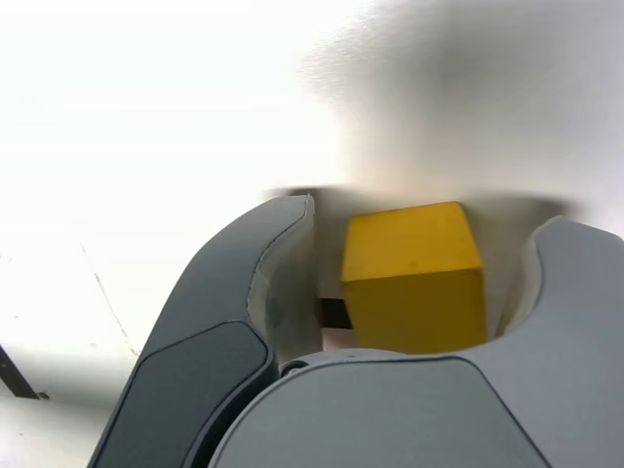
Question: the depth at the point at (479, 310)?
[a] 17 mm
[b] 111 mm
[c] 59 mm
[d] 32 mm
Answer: [b] 111 mm

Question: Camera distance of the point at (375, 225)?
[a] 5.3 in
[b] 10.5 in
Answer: [a] 5.3 in

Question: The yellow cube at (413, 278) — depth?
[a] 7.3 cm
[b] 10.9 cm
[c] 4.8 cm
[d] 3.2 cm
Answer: [b] 10.9 cm

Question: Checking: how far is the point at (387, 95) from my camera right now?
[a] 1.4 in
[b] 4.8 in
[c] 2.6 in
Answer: [b] 4.8 in

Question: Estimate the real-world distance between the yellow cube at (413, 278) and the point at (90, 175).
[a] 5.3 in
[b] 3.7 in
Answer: [a] 5.3 in

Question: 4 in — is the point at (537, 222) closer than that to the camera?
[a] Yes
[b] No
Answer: [b] No

